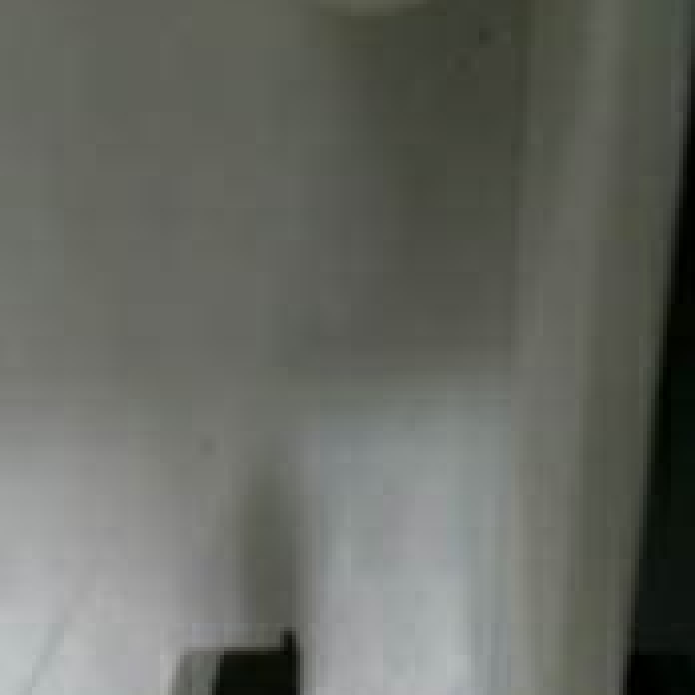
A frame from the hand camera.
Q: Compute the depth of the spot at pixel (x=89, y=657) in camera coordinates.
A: about 106mm
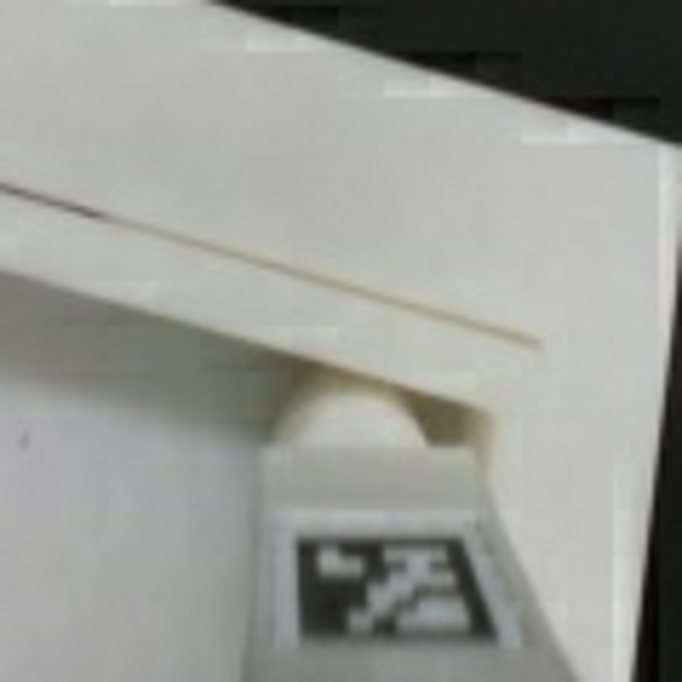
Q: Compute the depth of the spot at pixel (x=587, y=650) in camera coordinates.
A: about 143mm
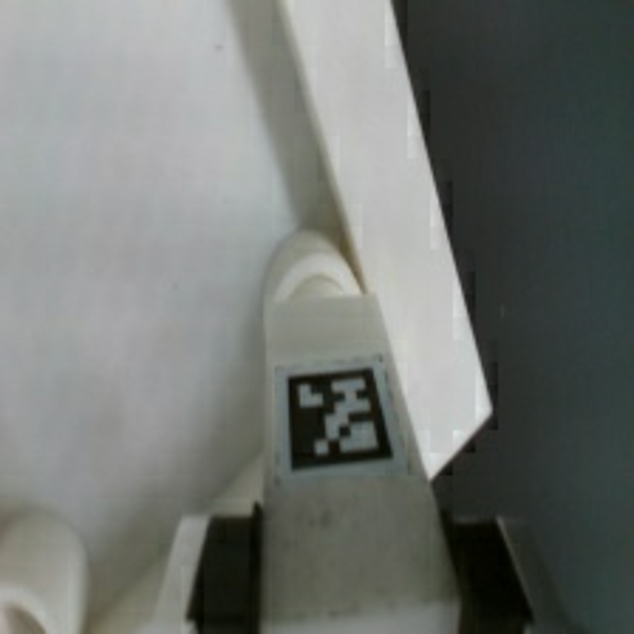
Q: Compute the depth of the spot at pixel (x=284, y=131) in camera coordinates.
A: about 154mm
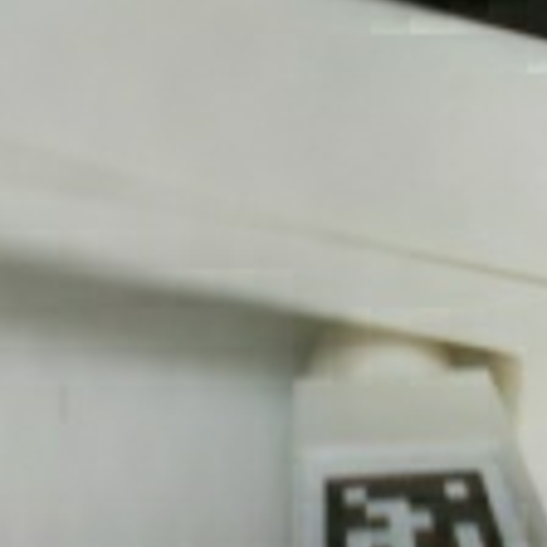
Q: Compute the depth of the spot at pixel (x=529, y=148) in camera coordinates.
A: about 111mm
